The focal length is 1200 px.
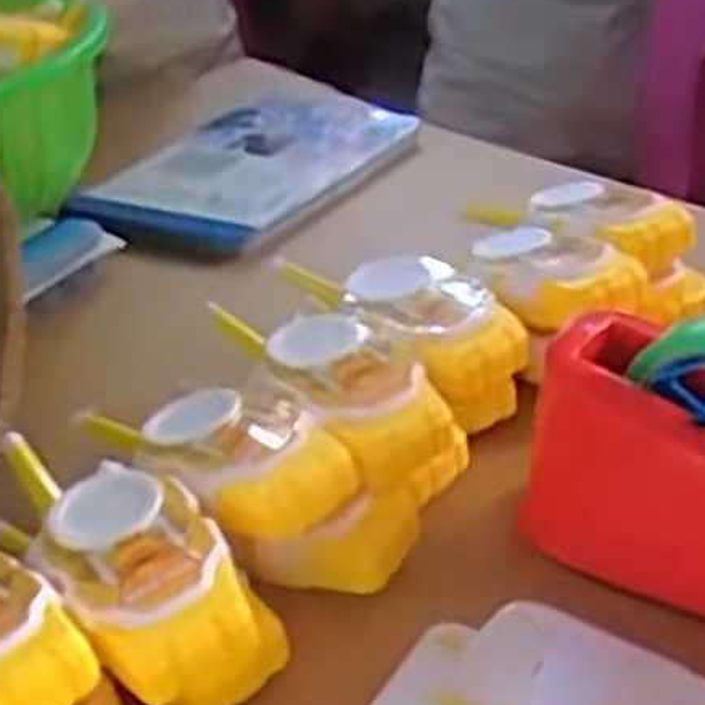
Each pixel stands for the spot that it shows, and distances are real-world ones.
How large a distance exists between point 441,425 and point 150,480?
130mm

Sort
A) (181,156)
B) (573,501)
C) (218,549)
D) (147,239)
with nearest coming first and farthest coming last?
(218,549)
(573,501)
(147,239)
(181,156)

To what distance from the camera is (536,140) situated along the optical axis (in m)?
1.738

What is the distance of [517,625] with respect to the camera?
1.637 feet

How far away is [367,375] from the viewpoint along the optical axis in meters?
0.556

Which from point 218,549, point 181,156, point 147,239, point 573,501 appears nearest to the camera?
point 218,549

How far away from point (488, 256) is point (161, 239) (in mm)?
297

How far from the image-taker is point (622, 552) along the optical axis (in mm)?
506

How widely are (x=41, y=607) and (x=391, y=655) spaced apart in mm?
147

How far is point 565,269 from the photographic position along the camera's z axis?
2.021 feet

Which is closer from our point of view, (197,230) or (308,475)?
(308,475)

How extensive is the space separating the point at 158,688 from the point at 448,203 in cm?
45.3

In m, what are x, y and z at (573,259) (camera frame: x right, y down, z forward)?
(0.116, -0.048, 0.622)

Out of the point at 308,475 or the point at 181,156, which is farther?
the point at 181,156

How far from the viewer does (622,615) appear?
497mm

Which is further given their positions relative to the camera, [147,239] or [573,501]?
[147,239]

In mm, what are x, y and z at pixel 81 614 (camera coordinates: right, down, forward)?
(-100, 97, 451)

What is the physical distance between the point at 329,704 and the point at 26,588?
12.8 centimetres

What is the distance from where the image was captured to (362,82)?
8.980ft

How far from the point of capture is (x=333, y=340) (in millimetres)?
583

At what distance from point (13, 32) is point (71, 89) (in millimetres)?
97

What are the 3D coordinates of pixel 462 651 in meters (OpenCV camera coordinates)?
(0.045, 0.123, 0.487)

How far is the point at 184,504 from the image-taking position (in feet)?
1.610
